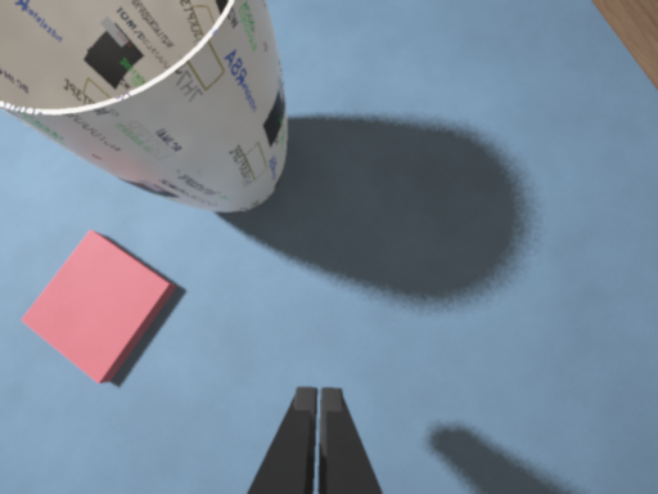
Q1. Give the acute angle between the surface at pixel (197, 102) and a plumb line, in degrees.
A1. 0

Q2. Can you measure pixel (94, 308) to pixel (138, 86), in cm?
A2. 11.6

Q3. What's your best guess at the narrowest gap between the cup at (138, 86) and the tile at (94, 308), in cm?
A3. 4.2

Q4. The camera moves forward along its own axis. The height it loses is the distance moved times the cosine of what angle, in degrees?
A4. 16

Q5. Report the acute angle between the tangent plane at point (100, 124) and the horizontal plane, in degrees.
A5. 90

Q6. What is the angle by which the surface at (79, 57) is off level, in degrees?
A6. 86

